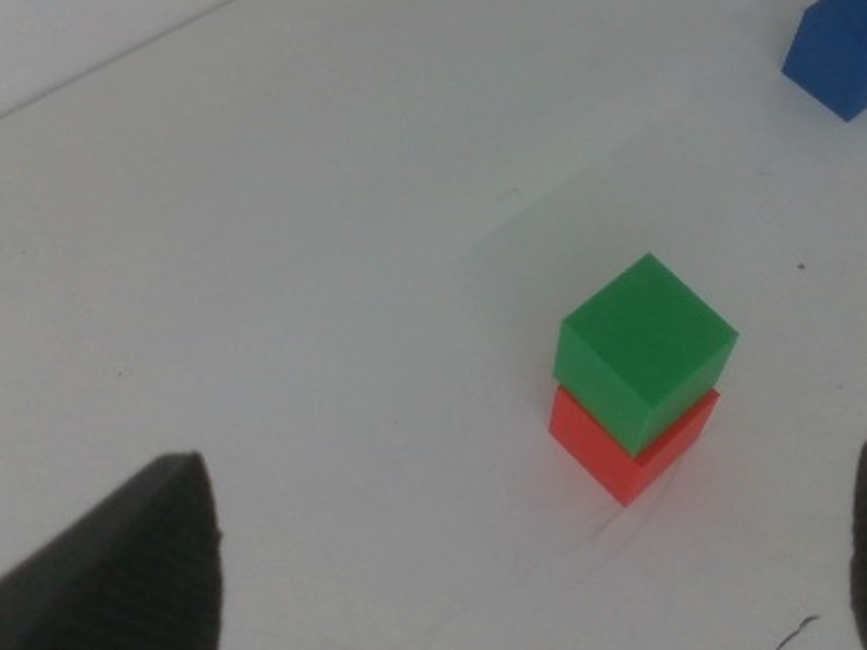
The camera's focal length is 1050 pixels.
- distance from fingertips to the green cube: 28.8 centimeters
